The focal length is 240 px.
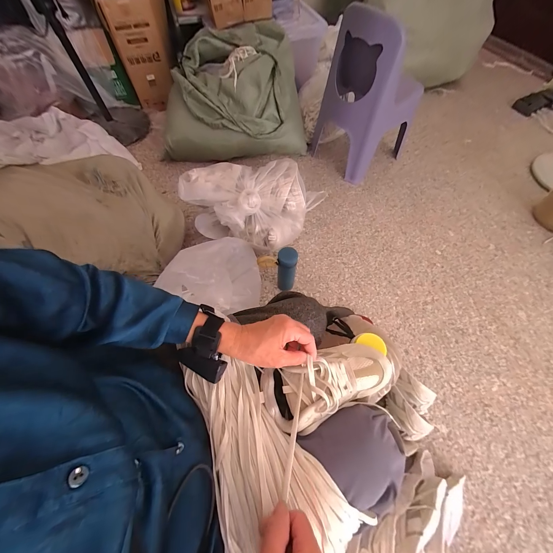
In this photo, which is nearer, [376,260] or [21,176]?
[21,176]

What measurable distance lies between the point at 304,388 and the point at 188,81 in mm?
1332

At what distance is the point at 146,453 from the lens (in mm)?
248

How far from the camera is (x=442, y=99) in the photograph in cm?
152.1

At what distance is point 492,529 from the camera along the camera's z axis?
63.2cm

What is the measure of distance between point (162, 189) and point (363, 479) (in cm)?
131.7

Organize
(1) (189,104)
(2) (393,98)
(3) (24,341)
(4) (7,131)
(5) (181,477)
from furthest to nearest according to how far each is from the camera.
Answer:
1. (4) (7,131)
2. (1) (189,104)
3. (2) (393,98)
4. (5) (181,477)
5. (3) (24,341)

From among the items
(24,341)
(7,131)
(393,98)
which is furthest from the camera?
(7,131)

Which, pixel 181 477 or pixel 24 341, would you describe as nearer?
pixel 24 341

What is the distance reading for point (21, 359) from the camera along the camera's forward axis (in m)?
0.195

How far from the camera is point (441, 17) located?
1229 mm

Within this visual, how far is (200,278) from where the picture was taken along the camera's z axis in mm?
664

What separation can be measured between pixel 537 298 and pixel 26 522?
1412 millimetres

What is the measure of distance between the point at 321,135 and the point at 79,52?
5.046ft

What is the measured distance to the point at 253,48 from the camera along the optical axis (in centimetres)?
102.2

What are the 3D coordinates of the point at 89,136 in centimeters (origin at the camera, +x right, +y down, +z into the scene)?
(-100.1, -74.7, 129.2)

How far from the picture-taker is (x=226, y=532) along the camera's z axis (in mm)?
294

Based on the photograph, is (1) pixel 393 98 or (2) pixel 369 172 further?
(2) pixel 369 172

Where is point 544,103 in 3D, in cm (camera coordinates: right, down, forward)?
(161.0, -104.0, 145.1)

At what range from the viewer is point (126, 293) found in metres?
0.309

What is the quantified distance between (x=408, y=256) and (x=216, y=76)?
1127 millimetres

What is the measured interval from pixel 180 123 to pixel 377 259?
113.6cm

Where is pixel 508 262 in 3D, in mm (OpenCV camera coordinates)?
(960, -56, 1000)
